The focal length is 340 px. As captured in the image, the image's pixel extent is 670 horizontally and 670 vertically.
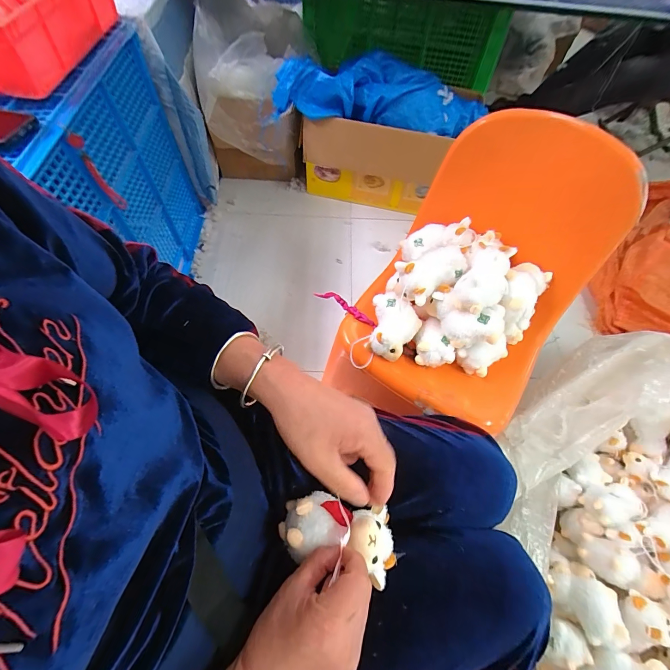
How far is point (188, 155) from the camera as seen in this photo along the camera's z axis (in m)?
0.935

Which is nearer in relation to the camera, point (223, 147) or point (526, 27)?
point (223, 147)

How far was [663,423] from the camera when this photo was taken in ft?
2.143

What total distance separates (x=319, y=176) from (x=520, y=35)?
1198mm

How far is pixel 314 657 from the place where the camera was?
248 millimetres

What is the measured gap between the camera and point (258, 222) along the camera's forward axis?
118.4 cm

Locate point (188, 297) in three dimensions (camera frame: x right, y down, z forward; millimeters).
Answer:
(-151, -39, 349)

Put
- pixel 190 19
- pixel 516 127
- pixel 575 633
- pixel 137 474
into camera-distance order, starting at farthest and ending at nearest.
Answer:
1. pixel 190 19
2. pixel 575 633
3. pixel 516 127
4. pixel 137 474

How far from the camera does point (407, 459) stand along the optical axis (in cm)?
38.1

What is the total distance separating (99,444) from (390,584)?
0.290 metres

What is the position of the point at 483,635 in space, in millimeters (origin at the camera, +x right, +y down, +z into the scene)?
(132, 268, 301)

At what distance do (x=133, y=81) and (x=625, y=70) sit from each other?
66.54 inches

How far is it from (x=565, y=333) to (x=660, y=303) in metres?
0.249

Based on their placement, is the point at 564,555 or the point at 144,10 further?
the point at 144,10

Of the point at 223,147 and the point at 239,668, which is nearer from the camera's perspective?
the point at 239,668

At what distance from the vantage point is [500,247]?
533 millimetres

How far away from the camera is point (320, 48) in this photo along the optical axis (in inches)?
43.92

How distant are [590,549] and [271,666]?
2.175 ft

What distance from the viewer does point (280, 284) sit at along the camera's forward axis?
1.080 m

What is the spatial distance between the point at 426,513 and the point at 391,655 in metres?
0.124

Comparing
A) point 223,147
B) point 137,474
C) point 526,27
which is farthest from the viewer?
point 526,27

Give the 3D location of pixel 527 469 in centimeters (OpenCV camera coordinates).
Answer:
(34.2, 23.9, 59.9)

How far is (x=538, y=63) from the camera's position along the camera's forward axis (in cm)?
158.2
